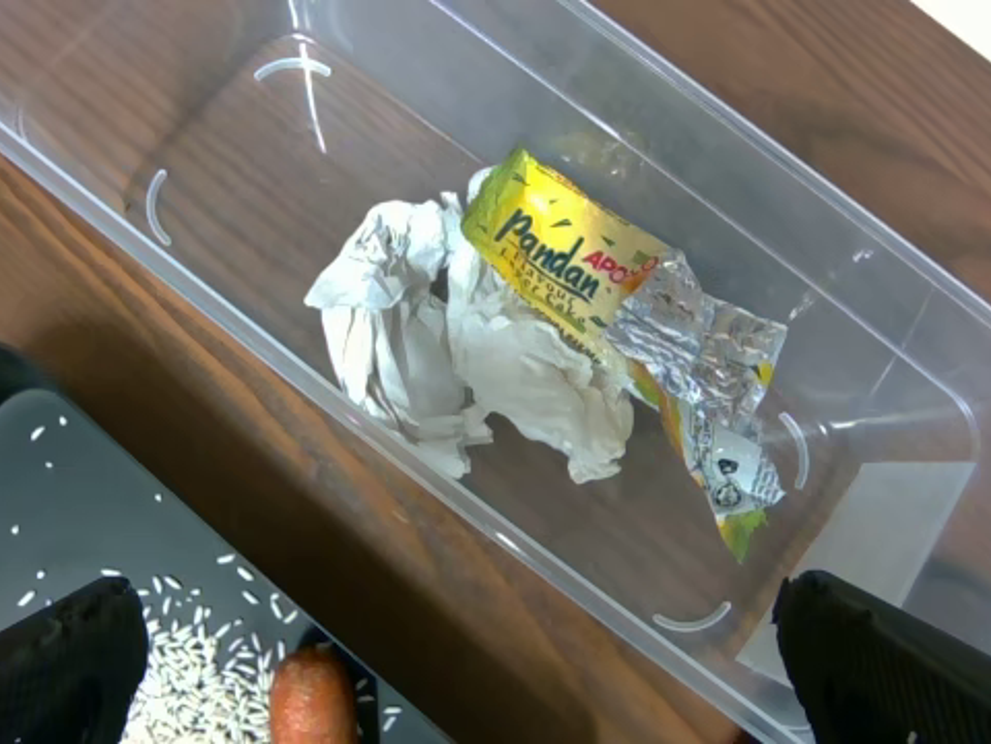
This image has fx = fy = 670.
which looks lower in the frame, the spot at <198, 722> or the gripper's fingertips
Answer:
The spot at <198, 722> is lower in the frame.
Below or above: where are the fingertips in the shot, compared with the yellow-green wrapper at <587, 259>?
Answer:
In the shot, the fingertips are below the yellow-green wrapper at <587, 259>.
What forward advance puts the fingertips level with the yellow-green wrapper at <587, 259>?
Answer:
I'd say 164 mm.
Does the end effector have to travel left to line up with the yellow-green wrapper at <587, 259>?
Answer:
No
